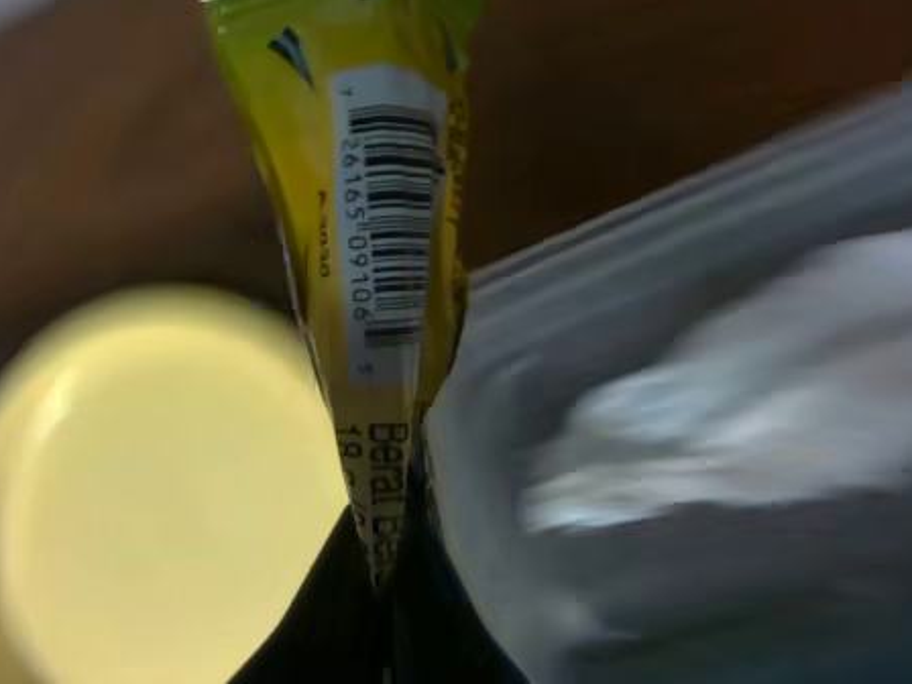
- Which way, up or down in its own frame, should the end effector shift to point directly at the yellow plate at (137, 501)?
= down
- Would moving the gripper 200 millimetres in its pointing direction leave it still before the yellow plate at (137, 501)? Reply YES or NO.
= NO.
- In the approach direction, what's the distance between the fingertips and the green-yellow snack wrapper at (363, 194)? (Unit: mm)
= 9
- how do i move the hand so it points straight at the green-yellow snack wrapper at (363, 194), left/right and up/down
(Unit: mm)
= left by 1, up by 51
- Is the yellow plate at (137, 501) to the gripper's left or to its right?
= left
